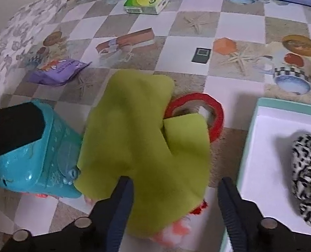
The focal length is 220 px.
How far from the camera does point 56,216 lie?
8.77 inches

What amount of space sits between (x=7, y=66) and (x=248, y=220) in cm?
53.3

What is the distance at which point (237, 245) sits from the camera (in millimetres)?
78

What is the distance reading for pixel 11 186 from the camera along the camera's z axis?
0.507 ft

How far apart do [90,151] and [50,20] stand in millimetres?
410

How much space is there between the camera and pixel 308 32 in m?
0.231

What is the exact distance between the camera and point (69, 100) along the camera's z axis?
29.1cm

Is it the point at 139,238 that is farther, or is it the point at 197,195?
the point at 139,238

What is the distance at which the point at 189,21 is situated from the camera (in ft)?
0.961

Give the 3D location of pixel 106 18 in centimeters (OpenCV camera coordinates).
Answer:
(-9.3, -19.6, 35.8)

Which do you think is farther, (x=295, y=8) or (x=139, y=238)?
(x=295, y=8)

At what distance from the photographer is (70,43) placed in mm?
356

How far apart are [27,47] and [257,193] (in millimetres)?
513

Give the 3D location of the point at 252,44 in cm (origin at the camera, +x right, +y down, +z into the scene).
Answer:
(12.3, -10.5, 24.6)

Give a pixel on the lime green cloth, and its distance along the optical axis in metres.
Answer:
(142,151), 0.171 metres

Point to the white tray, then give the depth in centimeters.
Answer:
[255,144], 19.3 centimeters

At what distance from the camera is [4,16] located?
26.84 inches

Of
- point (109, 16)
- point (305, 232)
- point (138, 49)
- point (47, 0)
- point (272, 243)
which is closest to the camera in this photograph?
point (272, 243)

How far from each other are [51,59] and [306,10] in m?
0.445
